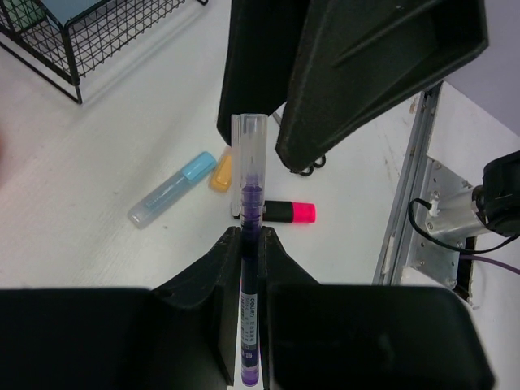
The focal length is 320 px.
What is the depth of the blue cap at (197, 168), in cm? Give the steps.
Real size ≈ 3.9 cm
Opposite edges: (187, 178), (211, 156)
Size in pixels = √((211 - 187)² + (178 - 156)²) = 33 px
Depth = focal length · real size / size in pixels = 320 · 3.9 / 33 = 37.8 cm
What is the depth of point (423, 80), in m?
0.107
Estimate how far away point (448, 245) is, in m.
0.463
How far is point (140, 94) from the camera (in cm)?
38.1
